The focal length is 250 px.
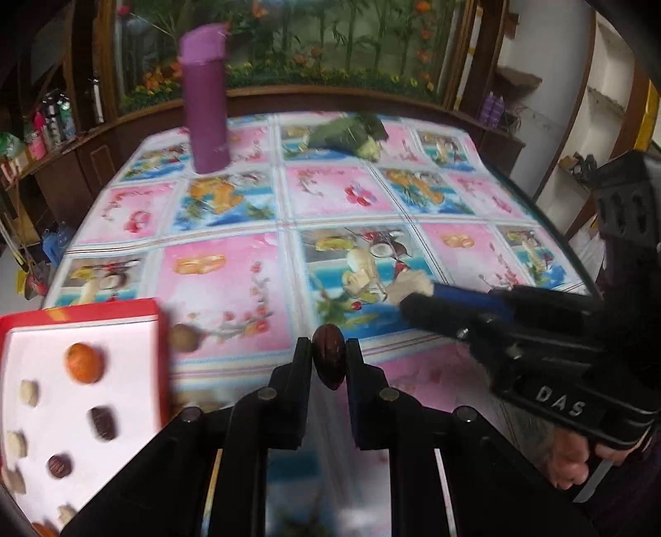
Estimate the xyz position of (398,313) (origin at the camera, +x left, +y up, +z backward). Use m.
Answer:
(-0.060, -0.029, -0.209)

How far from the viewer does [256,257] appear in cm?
23.2

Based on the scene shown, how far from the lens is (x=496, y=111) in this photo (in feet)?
3.179

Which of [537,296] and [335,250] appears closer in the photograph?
[537,296]

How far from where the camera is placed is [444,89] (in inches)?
39.98

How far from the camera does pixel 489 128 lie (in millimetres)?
1034

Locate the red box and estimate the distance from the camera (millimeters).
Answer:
(159,326), 149 millimeters

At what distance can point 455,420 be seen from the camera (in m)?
0.064

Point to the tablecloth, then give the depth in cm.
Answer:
(231, 289), 20.8 cm

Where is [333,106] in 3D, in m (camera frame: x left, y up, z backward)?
(-0.027, 0.817, -1.006)

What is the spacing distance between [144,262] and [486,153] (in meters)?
1.634

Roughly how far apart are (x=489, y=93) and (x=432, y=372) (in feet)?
5.247

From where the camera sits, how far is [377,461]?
5.25 inches

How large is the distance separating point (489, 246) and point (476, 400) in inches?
8.20

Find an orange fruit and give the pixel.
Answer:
[84, 363]

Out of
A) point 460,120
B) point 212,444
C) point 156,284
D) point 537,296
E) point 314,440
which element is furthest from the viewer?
point 460,120

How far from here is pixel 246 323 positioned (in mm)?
190

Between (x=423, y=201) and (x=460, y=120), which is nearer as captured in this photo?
(x=423, y=201)

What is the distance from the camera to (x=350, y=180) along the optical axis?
0.339 meters

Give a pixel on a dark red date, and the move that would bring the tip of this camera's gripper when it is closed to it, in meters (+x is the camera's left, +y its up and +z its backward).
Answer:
[327, 360], offset (0.000, -0.003, 0.016)

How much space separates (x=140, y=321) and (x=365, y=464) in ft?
0.659

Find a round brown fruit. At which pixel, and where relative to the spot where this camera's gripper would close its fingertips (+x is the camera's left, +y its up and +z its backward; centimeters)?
(183,338), offset (10.2, -0.7, -2.6)
